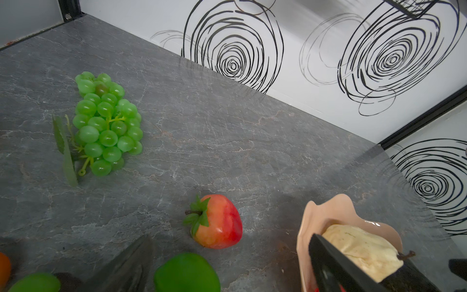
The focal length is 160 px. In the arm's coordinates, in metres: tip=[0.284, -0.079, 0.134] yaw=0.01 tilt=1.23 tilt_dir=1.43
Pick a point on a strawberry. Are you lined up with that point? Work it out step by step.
Strawberry: pixel (217, 225)
Going straight down, the gripper lands at: (192, 268)
Gap right in the picture: about 0.021 m
Gap up in the picture: about 0.038 m
Picture right, in the arm's axes = (cos(yaw), sin(yaw)) = (cos(0.01), sin(0.01)) = (1.000, 0.010)
Picture up, in the arm's axes = (-sin(yaw), cos(yaw)) = (-0.010, 1.000)
Move = gap right * picture right + gap up * picture up = 0.021 * (1.000, 0.010) + 0.038 * (-0.010, 1.000) = (0.021, 0.038) m
Goal = tip + move = (0.284, -0.079) + (0.021, 0.038) = (0.305, -0.041) m
Length of the move = sqrt(0.021^2 + 0.038^2) = 0.043 m
Lined up (within 0.02 m)? 0.043 >= 0.02, so no
